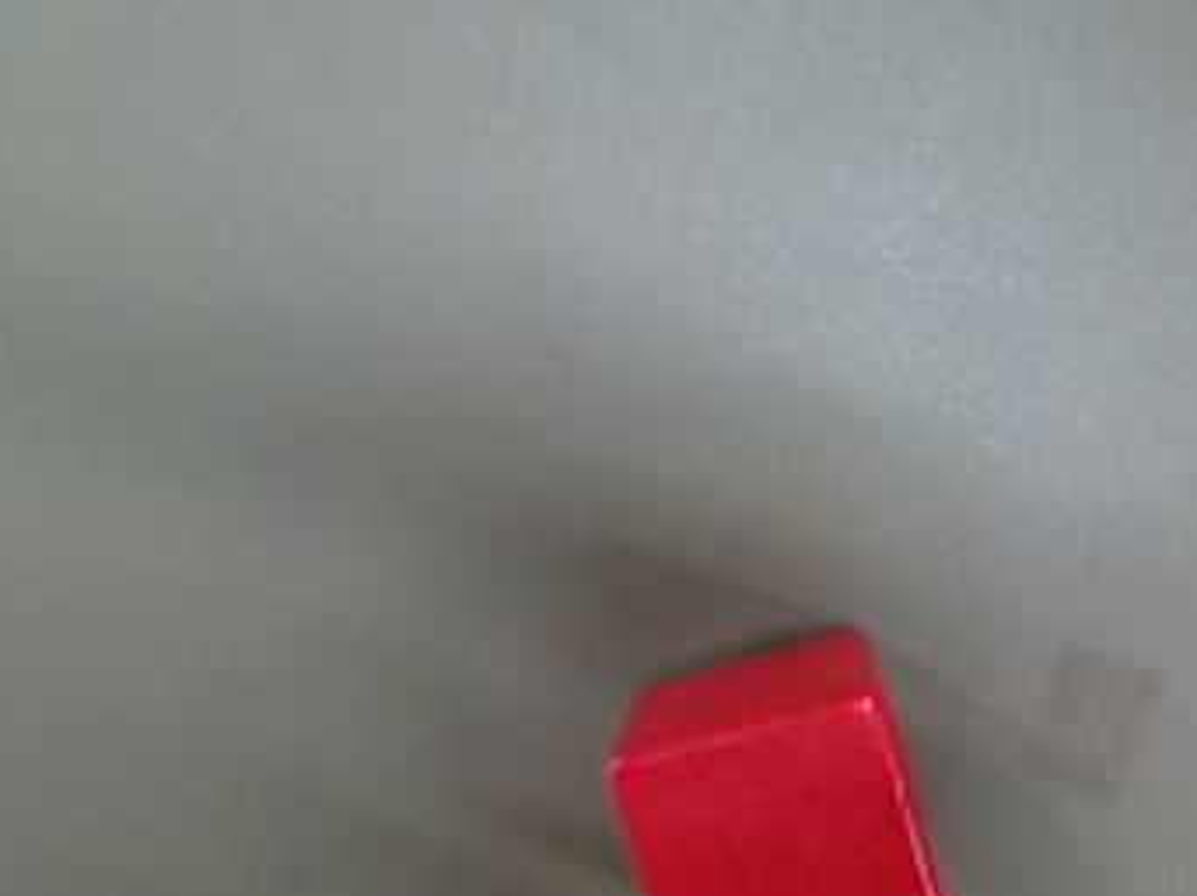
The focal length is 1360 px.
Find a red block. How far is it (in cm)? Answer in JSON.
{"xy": [757, 778], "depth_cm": 22.7}
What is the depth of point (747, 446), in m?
0.273
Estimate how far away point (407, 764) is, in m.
0.284
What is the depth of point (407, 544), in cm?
27.6
